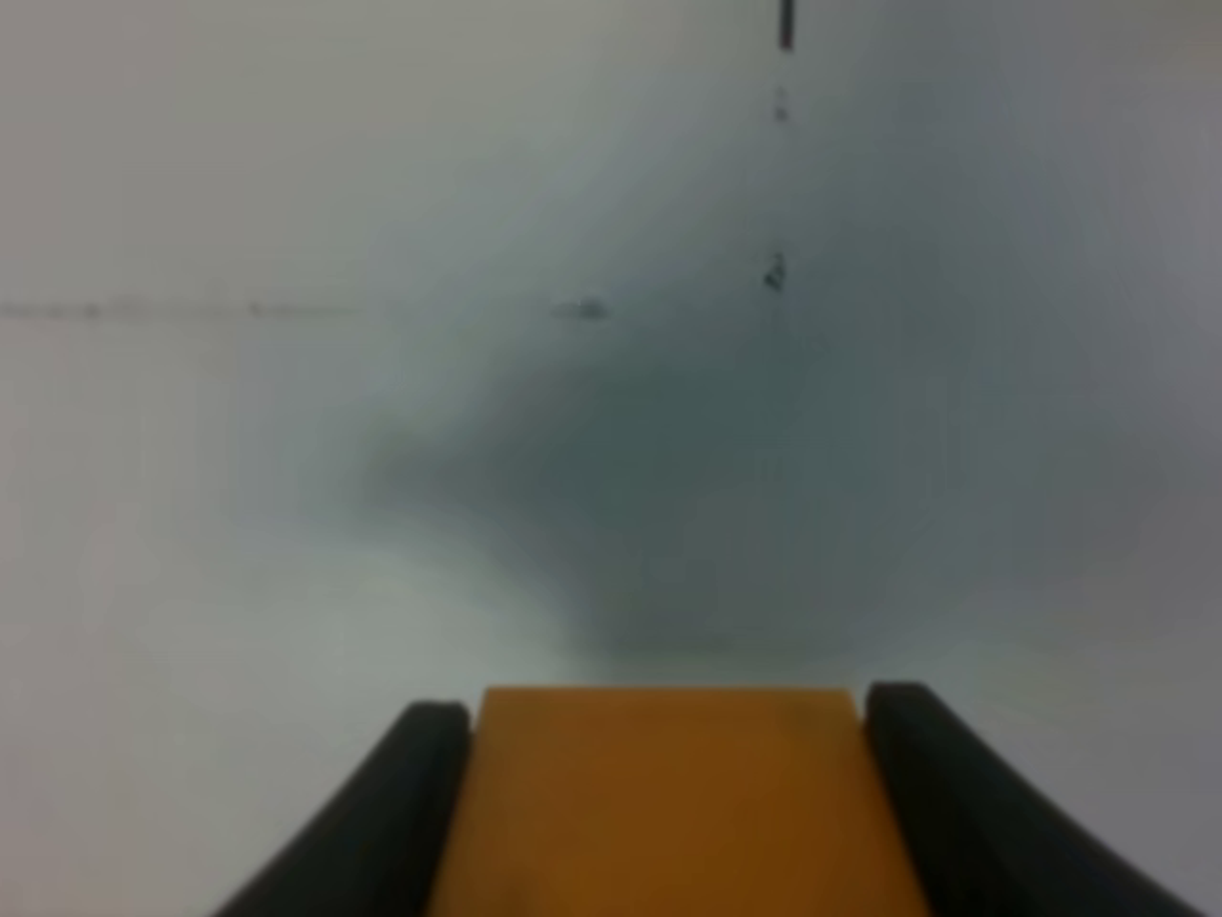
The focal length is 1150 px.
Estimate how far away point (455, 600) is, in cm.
18.8
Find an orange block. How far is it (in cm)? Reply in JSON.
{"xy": [613, 803], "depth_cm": 10.4}
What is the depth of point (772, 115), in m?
0.17
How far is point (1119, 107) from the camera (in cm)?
17.3
